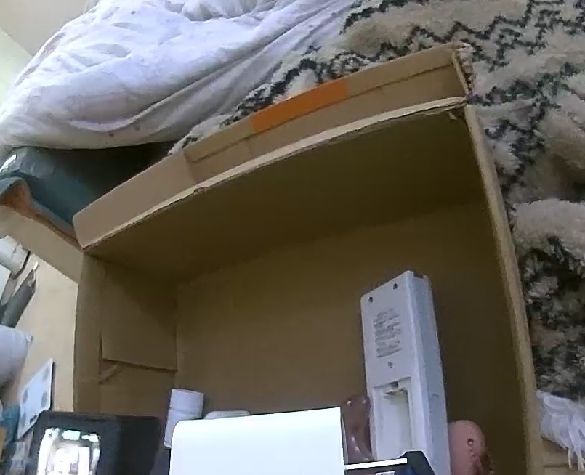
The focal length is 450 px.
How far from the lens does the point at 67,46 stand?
0.724 metres

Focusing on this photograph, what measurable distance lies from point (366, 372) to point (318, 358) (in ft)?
0.164

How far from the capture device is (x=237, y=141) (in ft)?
1.449

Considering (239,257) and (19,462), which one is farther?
(19,462)

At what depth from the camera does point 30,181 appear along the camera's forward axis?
0.559m

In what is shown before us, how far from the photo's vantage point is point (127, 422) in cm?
17.9

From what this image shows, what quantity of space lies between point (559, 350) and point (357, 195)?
0.151 meters

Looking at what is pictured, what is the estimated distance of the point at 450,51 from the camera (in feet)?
1.118

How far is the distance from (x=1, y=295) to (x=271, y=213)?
9.284 ft

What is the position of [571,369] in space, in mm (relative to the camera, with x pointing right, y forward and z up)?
(155, 205, -64)

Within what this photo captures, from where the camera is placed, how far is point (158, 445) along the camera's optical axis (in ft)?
0.616

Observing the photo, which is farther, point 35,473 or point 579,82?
point 579,82

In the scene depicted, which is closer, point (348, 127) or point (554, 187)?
point (348, 127)

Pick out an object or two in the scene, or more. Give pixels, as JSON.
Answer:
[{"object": "cardboard box", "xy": [506, 309]}]

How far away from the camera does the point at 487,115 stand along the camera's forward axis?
315 millimetres

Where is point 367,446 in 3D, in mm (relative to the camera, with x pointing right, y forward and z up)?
(44, 234, -118)

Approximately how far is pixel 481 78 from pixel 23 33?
5.989 feet

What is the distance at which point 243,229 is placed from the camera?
311 millimetres
